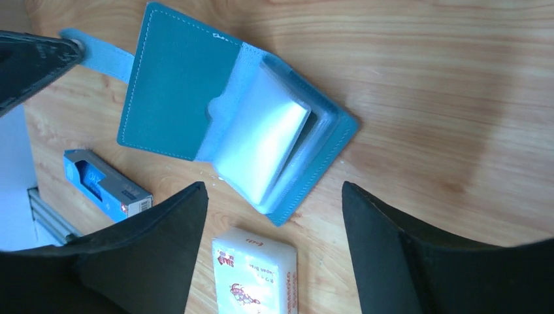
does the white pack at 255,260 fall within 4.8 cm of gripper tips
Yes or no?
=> No.
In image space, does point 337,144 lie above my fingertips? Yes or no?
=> Yes.
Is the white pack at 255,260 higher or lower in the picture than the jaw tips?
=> Lower.
